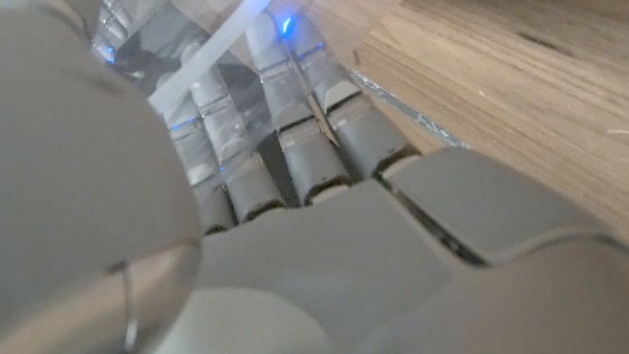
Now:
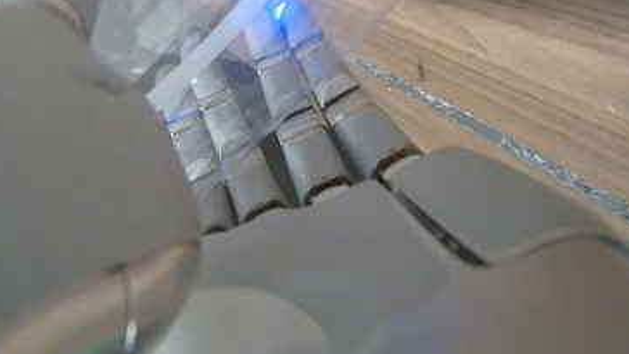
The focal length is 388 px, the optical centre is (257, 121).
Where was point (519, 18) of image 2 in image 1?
[416, 18]
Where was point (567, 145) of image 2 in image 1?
[460, 122]
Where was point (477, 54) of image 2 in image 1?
[394, 45]
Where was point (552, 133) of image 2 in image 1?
[450, 112]
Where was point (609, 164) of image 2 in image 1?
[487, 138]
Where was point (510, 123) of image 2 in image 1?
[423, 103]
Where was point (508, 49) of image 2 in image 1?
[413, 42]
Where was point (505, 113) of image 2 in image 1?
[418, 94]
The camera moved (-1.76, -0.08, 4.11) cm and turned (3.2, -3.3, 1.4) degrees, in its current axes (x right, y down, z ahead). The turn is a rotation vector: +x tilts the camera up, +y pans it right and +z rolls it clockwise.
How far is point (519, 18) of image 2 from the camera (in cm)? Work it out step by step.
Same point in image 1: (416, 18)
Lens distortion: small, but non-square pixels can throw off triangulation
Depth ≈ 17.8 cm
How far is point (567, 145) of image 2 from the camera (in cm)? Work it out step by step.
Same point in image 1: (460, 122)
Lens distortion: small
With the camera's turn undone = (460, 122) rotated by (-3.2, 3.3, -1.4) degrees = (490, 139)
Parallax in x = 490 - 567 = -77 px
Pixels from centre = 490 - 257 = 233 px
Depth = (focal length · move right - pixels from centre · move ahead) / parallax = (388 · (-1.76) - 233 · 4.11) / (-77) = (-682.88 - 957.63) / (-77) = -1640.51 / (-77) = 21.3 cm
